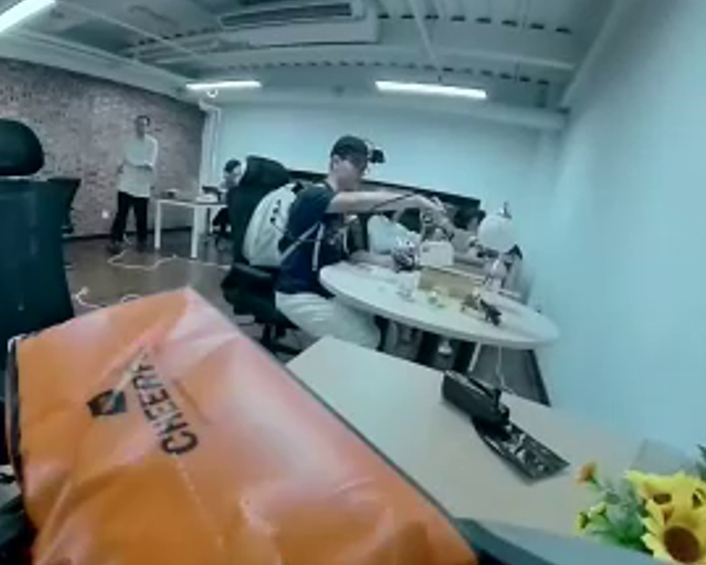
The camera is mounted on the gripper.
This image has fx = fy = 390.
Query: I want to know how far the pack at (195, 532) is from the camera.
Result: Around 0.06 meters.
Query: Looking at this photo, would you say the point at (465, 356) is nearer to the camera than the point at (418, 172)? Answer yes or no.
Result: Yes.
Query: Can you tell if the point at (40, 285) is more than 0.5 meters away from the camera? Answer yes or no.
Result: Yes.
Query: Out of the point at (523, 203) and the point at (108, 437), which is closer in?
Result: The point at (108, 437).
Query: What depth does the camera see the point at (250, 132) at?
Result: Around 6.08 meters.
Query: If I drew a straight line from the point at (523, 203) to the pack at (195, 532), how long would it be?
Result: Around 6.11 meters.
Query: What's the range from the camera to the point at (463, 195)?
Result: Around 5.75 meters.
